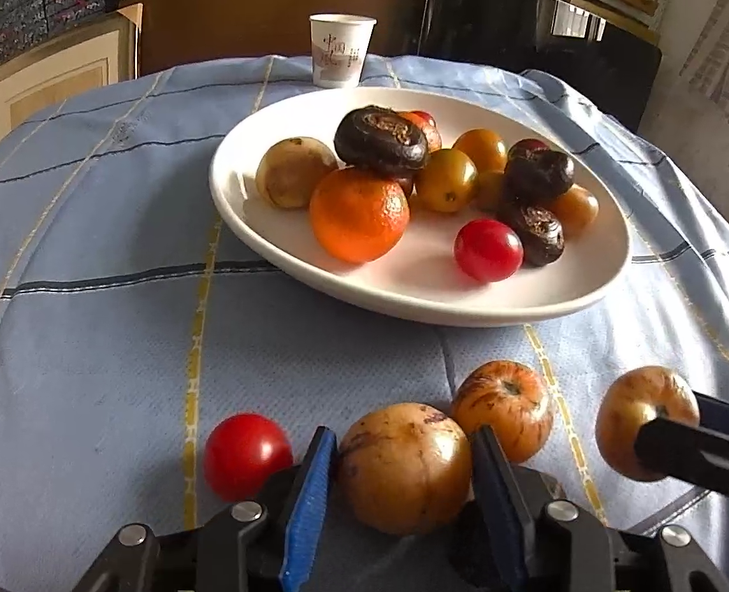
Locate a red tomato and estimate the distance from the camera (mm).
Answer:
(246,454), 106 mm

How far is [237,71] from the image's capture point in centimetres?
43.4

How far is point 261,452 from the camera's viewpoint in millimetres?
108

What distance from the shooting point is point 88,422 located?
0.426 ft

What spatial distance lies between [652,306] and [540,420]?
6.40 inches

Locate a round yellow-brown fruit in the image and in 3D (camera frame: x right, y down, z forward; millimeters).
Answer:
(404, 476), at (10, 48, 97)

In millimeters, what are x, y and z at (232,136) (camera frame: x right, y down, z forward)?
(-83, -100, 221)

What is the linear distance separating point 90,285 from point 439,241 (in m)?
0.196

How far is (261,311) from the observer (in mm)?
176

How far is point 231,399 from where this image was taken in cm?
14.5

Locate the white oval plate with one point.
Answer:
(408, 298)

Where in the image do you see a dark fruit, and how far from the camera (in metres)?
[475, 552], 0.103 metres

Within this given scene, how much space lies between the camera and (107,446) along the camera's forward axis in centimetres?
12.5

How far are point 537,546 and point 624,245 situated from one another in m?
0.189

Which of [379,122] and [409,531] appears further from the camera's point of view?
[379,122]

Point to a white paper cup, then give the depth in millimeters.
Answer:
[341, 50], 365 millimeters

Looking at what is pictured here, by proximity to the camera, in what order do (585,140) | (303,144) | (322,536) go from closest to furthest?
(322,536) → (303,144) → (585,140)

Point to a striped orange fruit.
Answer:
(501, 409)

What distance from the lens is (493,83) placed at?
49.8 centimetres

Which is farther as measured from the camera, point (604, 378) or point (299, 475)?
point (604, 378)

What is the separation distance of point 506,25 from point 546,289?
120.7cm

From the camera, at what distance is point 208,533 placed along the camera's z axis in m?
0.066

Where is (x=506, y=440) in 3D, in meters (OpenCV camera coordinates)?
(0.047, 0.047, 0.117)
